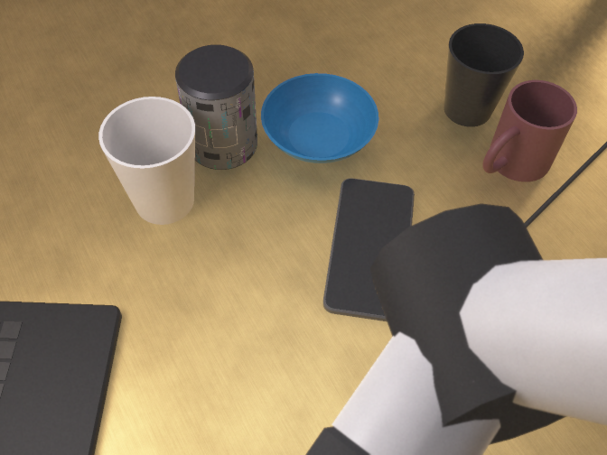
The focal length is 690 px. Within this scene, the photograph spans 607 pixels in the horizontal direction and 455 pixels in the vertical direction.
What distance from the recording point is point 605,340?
8.00 inches

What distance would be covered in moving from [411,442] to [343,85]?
54.7 centimetres

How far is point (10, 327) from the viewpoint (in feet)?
1.973

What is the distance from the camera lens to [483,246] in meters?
0.279

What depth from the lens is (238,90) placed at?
63.6cm

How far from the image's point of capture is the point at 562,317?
0.220 meters

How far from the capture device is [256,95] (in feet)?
2.567

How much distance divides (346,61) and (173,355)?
0.409 meters

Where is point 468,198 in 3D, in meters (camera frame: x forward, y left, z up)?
(0.706, -0.169, 0.030)

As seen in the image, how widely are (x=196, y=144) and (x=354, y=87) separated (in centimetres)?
18.5

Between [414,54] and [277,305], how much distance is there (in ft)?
1.223

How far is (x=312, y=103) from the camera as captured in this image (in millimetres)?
763

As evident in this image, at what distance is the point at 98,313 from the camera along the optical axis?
0.611m

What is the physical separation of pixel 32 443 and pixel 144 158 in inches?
11.10

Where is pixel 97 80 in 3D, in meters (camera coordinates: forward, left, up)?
(0.791, 0.237, 0.169)

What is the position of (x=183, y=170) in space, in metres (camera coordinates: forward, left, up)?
(0.619, 0.108, 0.052)

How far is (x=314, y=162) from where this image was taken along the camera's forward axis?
27.27 inches

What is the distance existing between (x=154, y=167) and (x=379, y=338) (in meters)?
0.248
